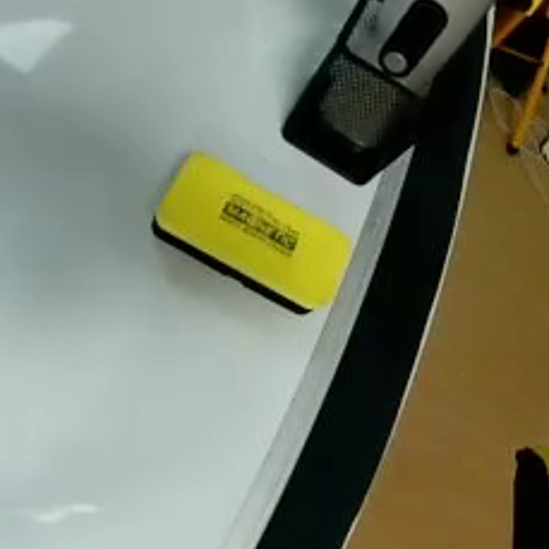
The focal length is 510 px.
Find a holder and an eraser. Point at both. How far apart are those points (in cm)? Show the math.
Holder: pixel (346, 111), depth ≈ 28.8 cm
Eraser: pixel (252, 228), depth ≈ 28.1 cm
Difference in the image plane ≈ 9.0 cm
Depth difference = 28.8 − 28.1 = 0.7 cm
Straight-line distance = √(difference in the image plane² + depth difference²) = √(9.0² + 0.7²) = 9.0 cm
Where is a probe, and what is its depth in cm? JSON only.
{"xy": [415, 8], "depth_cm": 22.2}
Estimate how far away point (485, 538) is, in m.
1.080
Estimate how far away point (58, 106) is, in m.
0.303
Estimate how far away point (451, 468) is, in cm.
113.3
